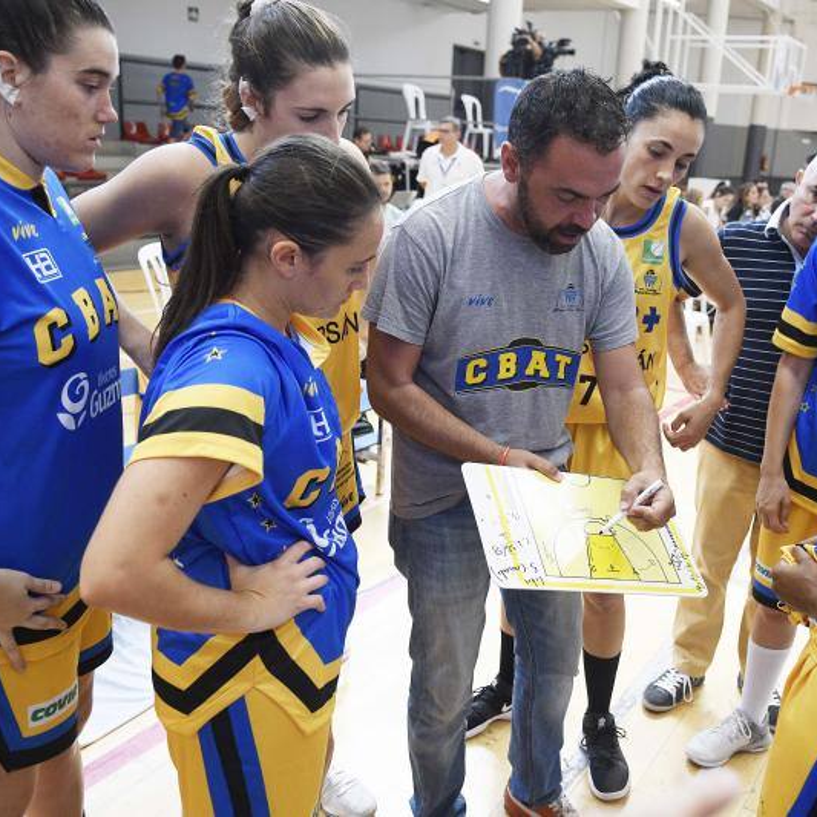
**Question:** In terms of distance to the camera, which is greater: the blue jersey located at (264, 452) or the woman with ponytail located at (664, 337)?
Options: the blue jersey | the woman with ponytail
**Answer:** the woman with ponytail

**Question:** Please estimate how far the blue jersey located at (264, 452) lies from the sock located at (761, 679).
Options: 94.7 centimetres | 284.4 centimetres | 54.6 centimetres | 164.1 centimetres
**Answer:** 164.1 centimetres

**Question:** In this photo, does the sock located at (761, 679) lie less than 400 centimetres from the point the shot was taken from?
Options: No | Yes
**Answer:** Yes

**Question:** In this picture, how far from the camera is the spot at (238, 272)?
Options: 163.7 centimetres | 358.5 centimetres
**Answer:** 163.7 centimetres

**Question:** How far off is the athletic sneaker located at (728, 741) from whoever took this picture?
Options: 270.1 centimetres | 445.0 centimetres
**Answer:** 270.1 centimetres

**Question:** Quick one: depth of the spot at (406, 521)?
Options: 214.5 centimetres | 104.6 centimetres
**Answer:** 214.5 centimetres

